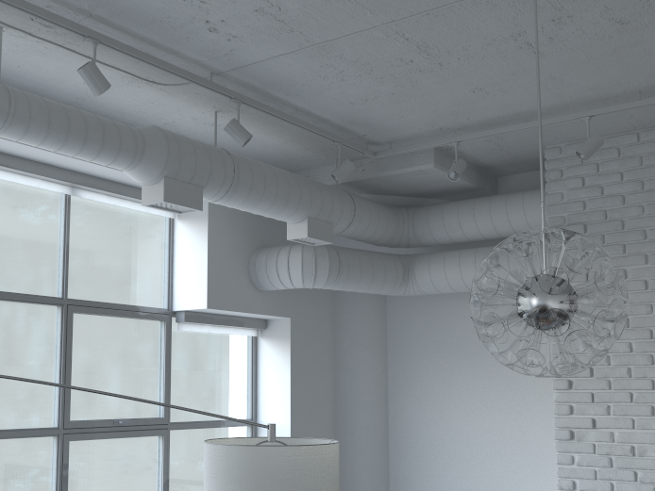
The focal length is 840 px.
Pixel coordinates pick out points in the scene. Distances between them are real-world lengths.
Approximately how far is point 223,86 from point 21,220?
67.5 feet

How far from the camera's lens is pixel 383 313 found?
22.3 ft

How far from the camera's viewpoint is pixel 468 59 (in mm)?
4178

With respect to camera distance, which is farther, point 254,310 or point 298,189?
point 254,310

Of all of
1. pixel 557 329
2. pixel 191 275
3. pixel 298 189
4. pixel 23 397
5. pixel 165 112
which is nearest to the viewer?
pixel 557 329

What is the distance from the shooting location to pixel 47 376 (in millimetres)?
22895

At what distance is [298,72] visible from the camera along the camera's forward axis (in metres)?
4.28

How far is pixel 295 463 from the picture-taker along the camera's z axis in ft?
8.00

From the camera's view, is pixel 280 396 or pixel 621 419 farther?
pixel 280 396

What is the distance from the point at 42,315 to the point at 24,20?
20567mm

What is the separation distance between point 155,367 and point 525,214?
21.4m

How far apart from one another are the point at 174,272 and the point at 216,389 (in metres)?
23.1

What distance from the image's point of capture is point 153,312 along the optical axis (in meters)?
5.53

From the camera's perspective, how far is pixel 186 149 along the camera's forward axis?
4.39 meters

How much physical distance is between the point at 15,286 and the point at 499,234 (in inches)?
767

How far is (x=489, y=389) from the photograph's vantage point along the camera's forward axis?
626 centimetres

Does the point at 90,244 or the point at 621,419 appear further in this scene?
the point at 90,244

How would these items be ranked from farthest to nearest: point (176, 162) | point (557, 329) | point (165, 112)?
1. point (165, 112)
2. point (176, 162)
3. point (557, 329)

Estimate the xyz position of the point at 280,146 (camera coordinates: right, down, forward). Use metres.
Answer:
(-0.31, -0.65, 5.57)

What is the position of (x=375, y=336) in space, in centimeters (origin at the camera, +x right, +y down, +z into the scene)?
(38, 73, 672)

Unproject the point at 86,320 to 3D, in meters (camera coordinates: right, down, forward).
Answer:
(-7.26, 2.27, 24.71)

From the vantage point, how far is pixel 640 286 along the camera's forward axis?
5195mm

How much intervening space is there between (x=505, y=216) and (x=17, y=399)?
19.2m
